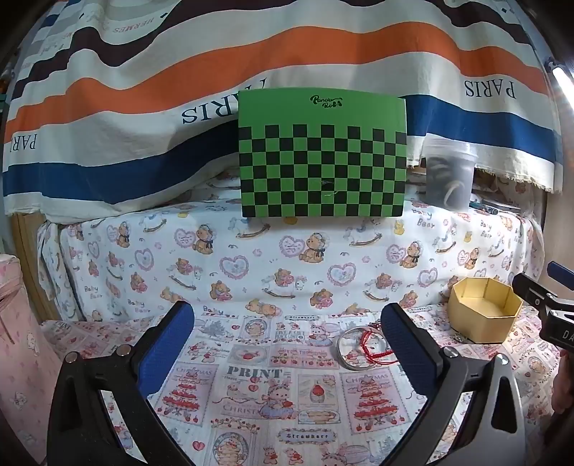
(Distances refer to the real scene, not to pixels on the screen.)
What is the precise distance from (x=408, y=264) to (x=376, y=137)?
0.17m

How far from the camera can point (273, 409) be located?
145 mm

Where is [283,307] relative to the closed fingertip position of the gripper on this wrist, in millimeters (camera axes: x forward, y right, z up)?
(150, -3, -55)

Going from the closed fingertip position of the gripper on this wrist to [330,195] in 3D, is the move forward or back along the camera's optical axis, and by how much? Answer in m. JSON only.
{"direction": "forward", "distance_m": 0.082}

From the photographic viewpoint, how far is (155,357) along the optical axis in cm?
6.3

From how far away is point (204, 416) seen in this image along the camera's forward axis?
5.24 inches

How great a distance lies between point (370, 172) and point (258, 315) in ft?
0.73

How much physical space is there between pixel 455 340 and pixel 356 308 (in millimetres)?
150

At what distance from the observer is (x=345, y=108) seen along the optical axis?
0.18 metres

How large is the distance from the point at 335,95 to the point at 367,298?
24.8 centimetres

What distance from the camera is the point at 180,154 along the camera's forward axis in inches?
9.95

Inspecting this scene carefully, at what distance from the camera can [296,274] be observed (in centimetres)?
26.4

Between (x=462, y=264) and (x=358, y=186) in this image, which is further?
(x=462, y=264)

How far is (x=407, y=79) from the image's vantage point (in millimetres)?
222

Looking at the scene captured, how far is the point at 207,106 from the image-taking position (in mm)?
232

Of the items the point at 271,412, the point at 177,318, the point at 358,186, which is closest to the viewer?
the point at 177,318

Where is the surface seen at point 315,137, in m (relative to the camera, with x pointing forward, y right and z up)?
(0.192, 0.028, 0.097)

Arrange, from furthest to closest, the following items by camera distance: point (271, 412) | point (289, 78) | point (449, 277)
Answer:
point (449, 277)
point (289, 78)
point (271, 412)

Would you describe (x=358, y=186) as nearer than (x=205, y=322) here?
Yes

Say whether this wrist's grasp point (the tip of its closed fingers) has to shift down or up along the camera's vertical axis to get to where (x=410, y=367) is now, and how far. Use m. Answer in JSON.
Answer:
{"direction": "down", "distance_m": 0.017}

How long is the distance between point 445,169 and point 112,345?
0.52m

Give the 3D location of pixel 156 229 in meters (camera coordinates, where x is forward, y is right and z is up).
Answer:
(0.248, -0.165, 0.012)

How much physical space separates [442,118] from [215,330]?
47.0cm

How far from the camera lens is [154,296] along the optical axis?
0.910 ft

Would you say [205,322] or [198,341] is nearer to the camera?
[198,341]

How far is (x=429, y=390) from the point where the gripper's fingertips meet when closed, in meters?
0.10

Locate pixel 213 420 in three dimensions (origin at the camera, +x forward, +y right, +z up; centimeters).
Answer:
(13.0, -6.0, -15.1)
